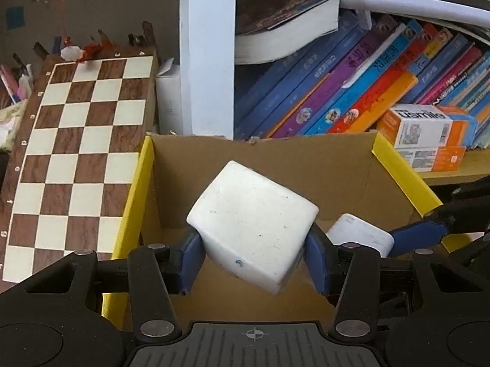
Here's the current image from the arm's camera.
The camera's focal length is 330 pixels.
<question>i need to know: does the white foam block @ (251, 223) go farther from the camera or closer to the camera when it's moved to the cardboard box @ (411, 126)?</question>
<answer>farther</answer>
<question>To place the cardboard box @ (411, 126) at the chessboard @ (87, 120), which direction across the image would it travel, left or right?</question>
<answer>left</answer>
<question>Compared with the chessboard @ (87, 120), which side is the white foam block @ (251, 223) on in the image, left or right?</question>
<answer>right</answer>
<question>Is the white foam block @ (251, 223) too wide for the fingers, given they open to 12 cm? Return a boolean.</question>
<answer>False</answer>
